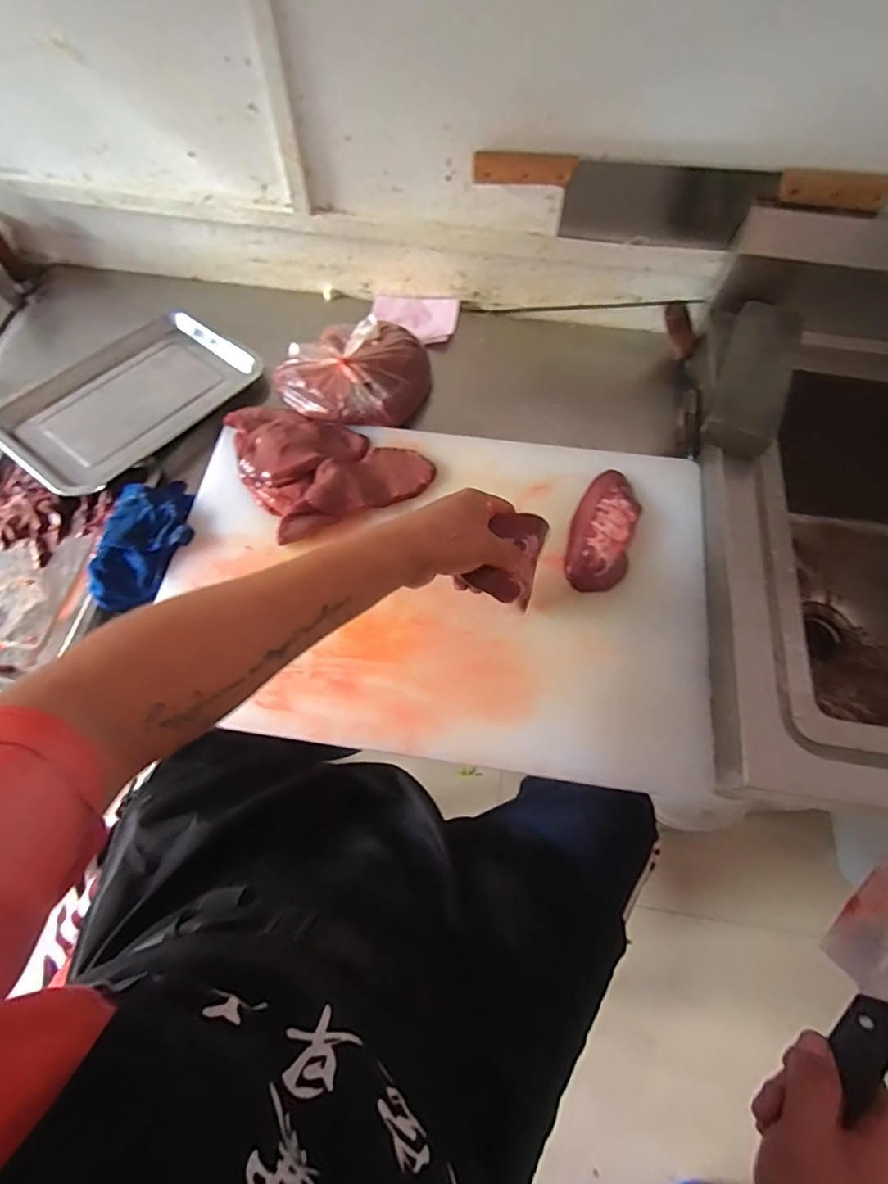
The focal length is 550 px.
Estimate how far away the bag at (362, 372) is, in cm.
70.2
